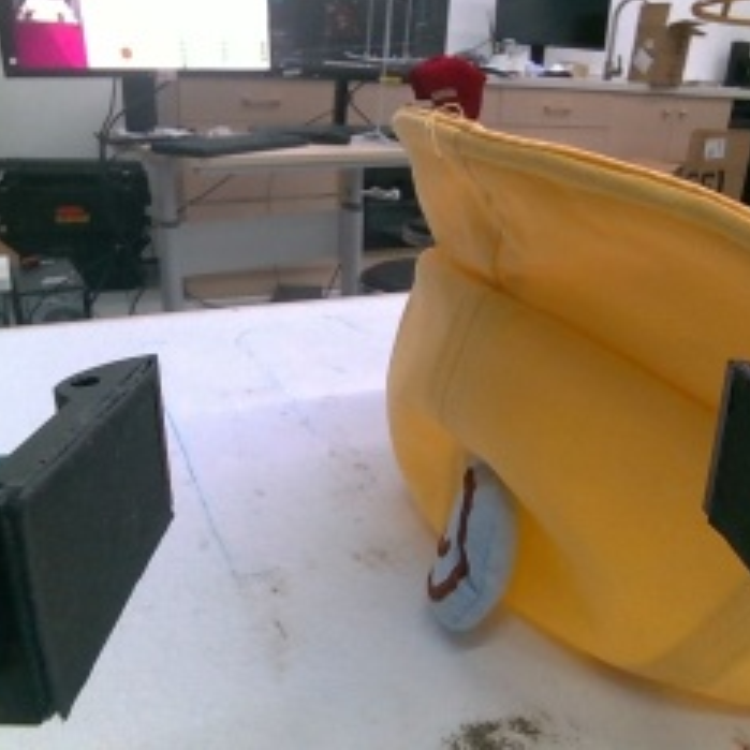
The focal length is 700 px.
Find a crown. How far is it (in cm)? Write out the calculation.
Position in the image: (474, 542)
Opposite edges: (443, 540), (513, 564)
Span in pixels = sqrt((513 - 443)**2 + (564 - 540)**2) = 74 px
Real span ~ 1.9 cm
Distance from the camera = focal length * real span / span in pixels = 700 * 1.9 / 74 = 18.0 cm
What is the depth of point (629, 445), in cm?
15.1
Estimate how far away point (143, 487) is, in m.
0.09
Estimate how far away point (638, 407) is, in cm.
15.0
